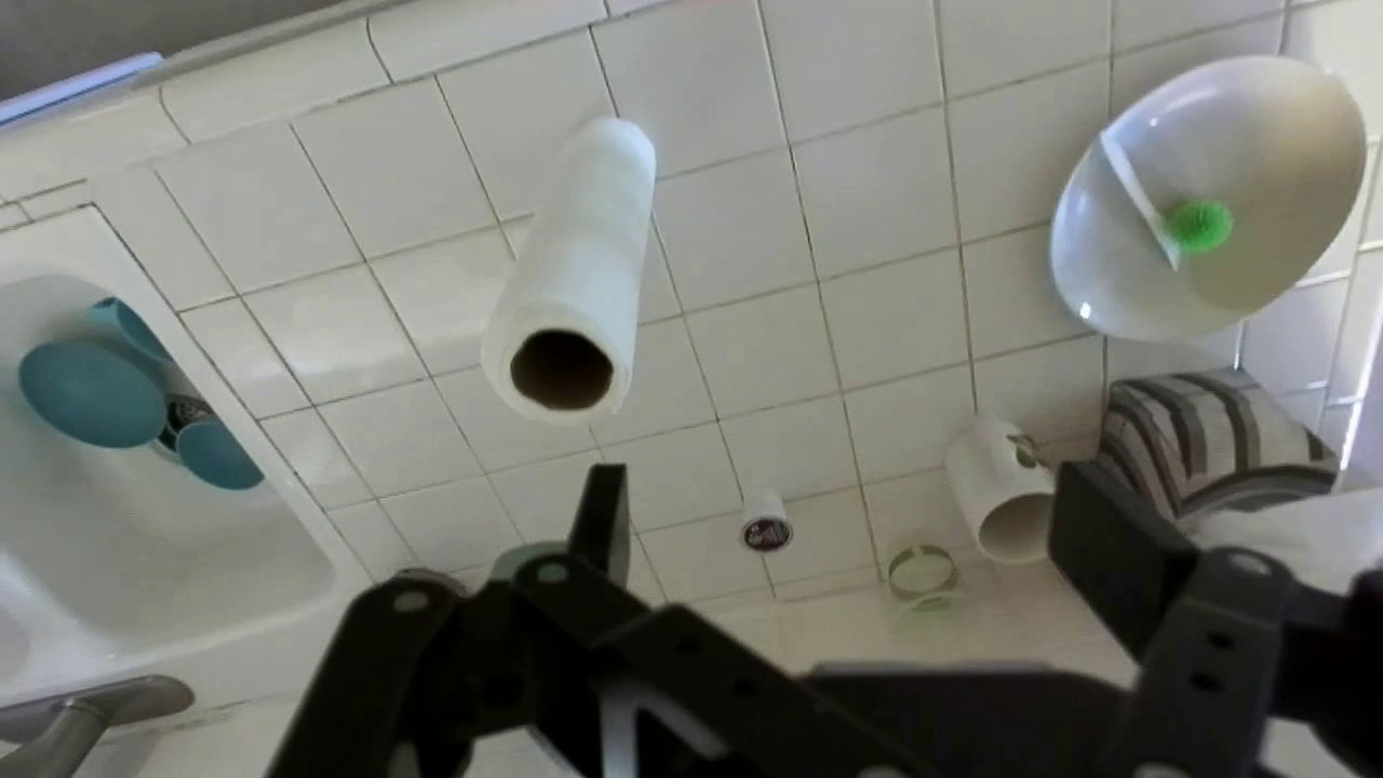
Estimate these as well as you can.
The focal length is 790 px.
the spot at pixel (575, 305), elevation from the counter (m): 0.263
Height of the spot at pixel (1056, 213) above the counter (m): 0.023
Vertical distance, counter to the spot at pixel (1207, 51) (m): 0.000
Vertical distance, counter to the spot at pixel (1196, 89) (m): 0.019
